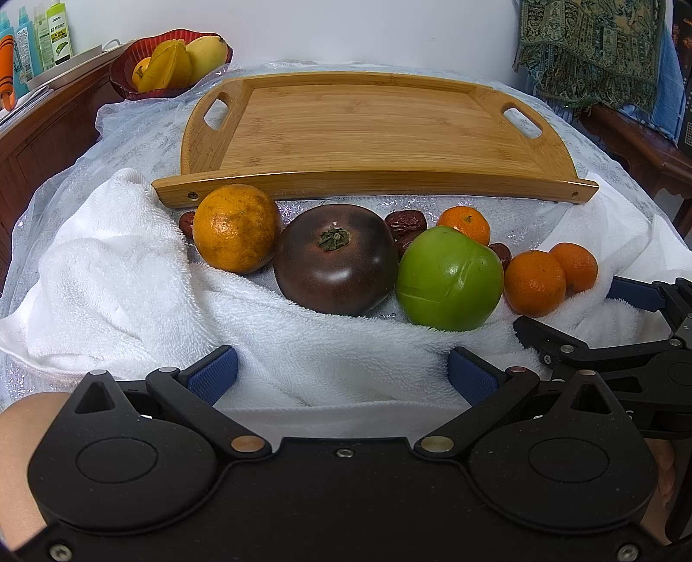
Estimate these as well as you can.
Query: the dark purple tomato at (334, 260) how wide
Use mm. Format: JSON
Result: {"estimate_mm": 63}
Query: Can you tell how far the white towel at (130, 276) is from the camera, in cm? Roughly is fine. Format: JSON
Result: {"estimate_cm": 14}
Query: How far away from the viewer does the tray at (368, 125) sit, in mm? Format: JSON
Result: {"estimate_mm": 294}
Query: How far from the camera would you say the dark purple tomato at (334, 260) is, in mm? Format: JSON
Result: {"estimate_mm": 153}
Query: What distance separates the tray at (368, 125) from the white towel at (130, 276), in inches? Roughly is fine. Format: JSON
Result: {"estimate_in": 10}
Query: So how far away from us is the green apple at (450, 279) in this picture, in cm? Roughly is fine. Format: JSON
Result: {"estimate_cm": 14}
